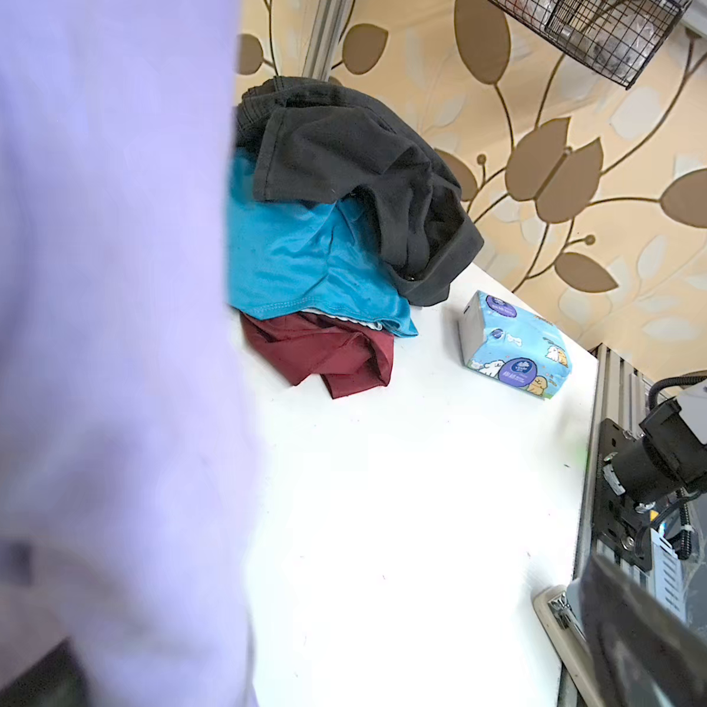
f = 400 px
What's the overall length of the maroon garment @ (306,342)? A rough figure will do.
Around 6 in
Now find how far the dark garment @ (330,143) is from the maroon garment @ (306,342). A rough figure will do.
Around 9 in
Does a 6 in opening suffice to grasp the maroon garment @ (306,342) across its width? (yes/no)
Yes
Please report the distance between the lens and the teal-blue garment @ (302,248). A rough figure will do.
Around 18 in
